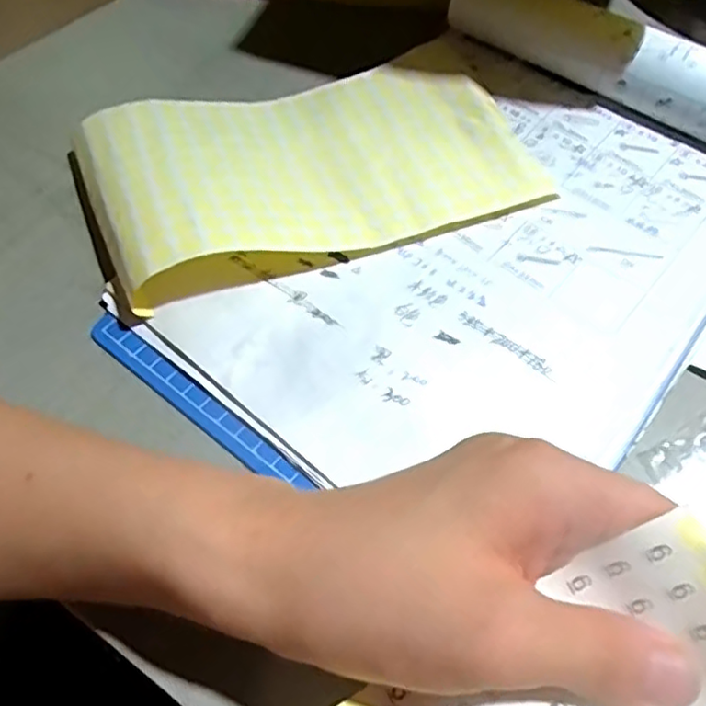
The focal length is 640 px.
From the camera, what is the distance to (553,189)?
0.318 metres

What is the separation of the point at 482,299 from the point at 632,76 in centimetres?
15.5

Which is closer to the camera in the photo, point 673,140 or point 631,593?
point 631,593

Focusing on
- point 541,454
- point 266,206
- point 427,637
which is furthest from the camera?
point 266,206

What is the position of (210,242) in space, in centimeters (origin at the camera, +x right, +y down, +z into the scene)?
(-5.8, -4.5, 26.0)

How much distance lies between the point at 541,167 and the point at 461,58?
0.090 metres

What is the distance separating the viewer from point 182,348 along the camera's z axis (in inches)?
10.83

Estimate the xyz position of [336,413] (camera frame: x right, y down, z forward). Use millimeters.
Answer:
(-6, 24, 256)

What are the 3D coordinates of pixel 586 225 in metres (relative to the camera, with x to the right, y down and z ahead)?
(0.114, -0.062, 0.310)

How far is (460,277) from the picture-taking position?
0.963 feet

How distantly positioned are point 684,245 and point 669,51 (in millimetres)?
105

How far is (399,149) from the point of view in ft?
1.054

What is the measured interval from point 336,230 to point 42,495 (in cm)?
16.7

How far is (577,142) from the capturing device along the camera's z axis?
13.20 inches

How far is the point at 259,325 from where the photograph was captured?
277mm

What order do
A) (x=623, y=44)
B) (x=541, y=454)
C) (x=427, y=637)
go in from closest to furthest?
(x=427, y=637), (x=541, y=454), (x=623, y=44)

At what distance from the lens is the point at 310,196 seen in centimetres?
30.1

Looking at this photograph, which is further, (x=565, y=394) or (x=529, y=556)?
(x=565, y=394)

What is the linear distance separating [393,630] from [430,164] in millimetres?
233

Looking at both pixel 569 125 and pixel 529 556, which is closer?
pixel 529 556

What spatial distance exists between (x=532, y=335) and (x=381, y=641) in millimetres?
163

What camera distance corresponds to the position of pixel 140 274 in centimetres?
25.7

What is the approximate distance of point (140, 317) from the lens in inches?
10.78
